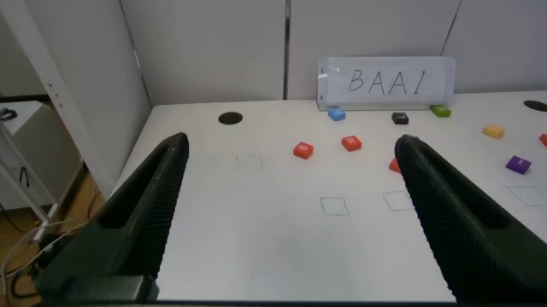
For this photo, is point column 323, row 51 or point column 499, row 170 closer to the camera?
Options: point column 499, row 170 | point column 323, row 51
point column 499, row 170
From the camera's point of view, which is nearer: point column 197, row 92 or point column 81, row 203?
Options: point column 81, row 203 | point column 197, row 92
point column 197, row 92
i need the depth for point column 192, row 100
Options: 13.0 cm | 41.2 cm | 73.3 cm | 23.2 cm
73.3 cm
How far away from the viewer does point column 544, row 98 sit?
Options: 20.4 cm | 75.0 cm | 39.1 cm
75.0 cm
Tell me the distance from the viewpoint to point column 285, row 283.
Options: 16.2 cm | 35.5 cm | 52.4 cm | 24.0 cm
35.5 cm
